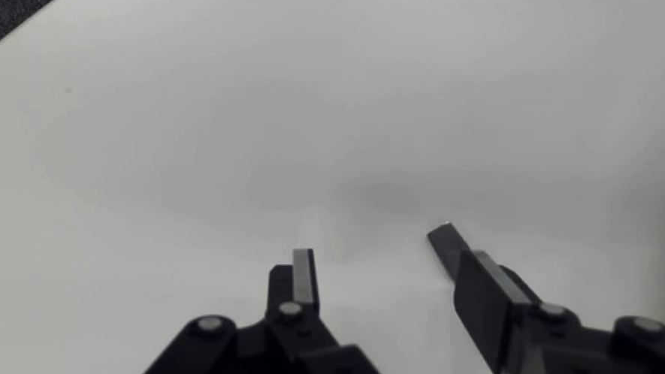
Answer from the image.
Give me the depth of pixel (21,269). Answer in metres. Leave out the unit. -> 0.185
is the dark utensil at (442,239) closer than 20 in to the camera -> Yes
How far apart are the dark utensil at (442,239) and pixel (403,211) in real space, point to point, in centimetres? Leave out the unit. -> 1.6
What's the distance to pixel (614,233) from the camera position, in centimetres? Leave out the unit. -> 18.2
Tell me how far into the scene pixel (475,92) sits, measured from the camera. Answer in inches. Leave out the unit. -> 7.5
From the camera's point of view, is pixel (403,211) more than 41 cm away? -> No
